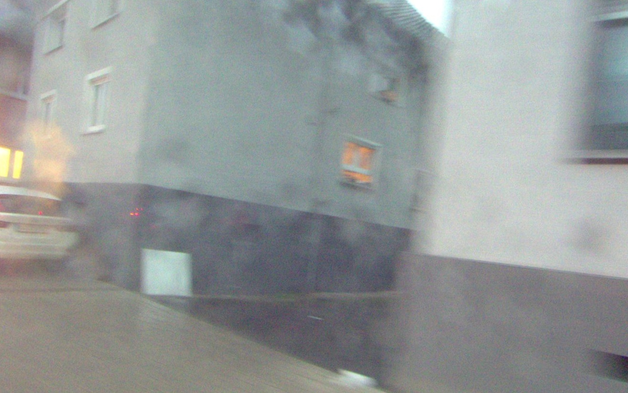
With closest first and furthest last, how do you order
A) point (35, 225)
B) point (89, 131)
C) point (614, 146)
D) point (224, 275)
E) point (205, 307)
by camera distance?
point (614, 146) → point (35, 225) → point (205, 307) → point (224, 275) → point (89, 131)

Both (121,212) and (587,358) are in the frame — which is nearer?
(587,358)

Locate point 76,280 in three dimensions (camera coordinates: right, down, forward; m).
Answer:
(-4.33, 1.46, 8.38)

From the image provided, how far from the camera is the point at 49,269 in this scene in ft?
29.0

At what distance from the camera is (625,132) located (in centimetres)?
381

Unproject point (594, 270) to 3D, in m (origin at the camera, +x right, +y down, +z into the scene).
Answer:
(2.11, 0.54, 3.59)

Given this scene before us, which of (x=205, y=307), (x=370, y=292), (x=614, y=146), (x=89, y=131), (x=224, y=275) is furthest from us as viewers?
(x=370, y=292)

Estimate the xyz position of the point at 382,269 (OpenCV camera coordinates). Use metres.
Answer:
(1.95, 2.02, 13.54)

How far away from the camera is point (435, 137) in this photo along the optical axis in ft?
14.9

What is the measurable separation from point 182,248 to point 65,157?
14.7 feet

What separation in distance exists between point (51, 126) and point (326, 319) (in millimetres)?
9313

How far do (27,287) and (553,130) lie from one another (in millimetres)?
7675

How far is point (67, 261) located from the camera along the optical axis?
8.33m

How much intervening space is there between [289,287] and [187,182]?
3.44 m

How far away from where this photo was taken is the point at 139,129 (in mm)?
8576

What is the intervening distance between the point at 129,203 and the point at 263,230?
9.98 feet

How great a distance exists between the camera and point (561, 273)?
3.66m

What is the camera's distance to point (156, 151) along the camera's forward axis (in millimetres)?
8711

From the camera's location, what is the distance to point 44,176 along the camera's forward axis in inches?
474

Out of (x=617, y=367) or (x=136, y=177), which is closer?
(x=617, y=367)

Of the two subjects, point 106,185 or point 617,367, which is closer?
point 617,367

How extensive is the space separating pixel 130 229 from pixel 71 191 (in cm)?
311

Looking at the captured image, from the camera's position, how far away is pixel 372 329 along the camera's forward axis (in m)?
7.69
